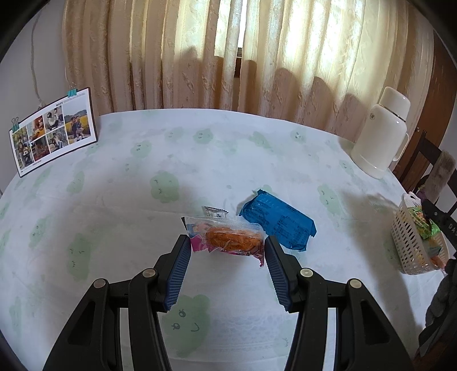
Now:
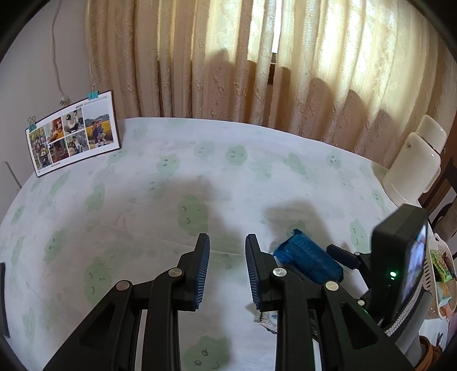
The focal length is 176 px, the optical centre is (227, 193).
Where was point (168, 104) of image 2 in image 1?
[140, 103]
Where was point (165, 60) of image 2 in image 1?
[137, 61]
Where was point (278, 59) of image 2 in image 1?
[243, 52]
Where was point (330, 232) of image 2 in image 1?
[297, 194]
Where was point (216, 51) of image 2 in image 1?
[185, 49]
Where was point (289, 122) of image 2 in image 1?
[257, 112]
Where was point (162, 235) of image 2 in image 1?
[137, 206]
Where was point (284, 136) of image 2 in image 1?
[249, 118]
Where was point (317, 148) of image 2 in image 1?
[282, 127]
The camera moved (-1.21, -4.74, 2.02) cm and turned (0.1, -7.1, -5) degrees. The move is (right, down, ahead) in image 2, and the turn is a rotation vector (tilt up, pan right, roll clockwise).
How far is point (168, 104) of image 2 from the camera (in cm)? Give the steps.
In image 1: (140, 103)
Lens distortion: too large to triangulate
Estimated depth ≈ 77.9 cm
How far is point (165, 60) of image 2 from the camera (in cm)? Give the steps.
In image 1: (137, 61)
Lens distortion: too large to triangulate
Estimated depth ≈ 60.6 cm
